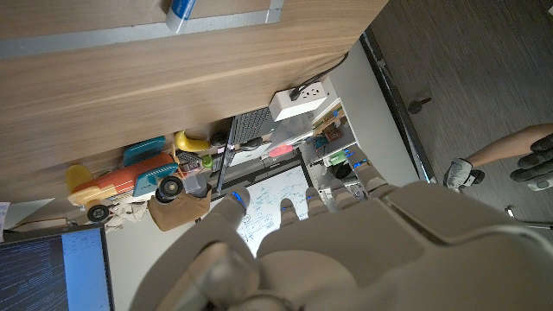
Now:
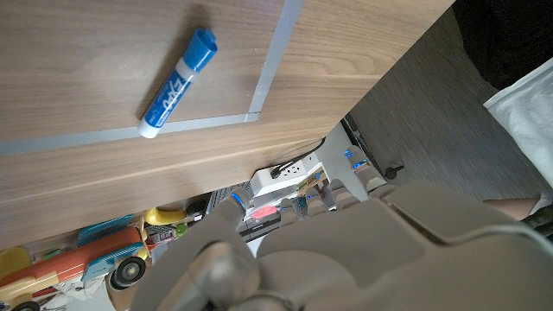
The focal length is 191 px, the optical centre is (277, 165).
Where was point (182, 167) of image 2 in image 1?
[206, 81]
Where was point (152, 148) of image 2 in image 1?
[179, 53]
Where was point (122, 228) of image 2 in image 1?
[157, 153]
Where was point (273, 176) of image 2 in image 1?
[292, 98]
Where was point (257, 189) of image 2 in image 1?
[277, 112]
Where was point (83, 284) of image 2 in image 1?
[131, 210]
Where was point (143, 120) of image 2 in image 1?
[169, 11]
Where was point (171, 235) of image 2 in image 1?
[198, 165]
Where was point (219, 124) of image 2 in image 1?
[240, 25]
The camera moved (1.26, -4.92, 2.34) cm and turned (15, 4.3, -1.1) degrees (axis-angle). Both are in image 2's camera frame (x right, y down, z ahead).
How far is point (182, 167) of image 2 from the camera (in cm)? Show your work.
Match in image 1: (206, 81)
Lens distortion: small, but non-square pixels can throw off triangulation
Depth ≈ 31.8 cm
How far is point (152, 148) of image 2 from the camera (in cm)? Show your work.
Match in image 1: (179, 53)
Lens distortion: small, but non-square pixels can throw off triangulation
Depth ≈ 24.5 cm
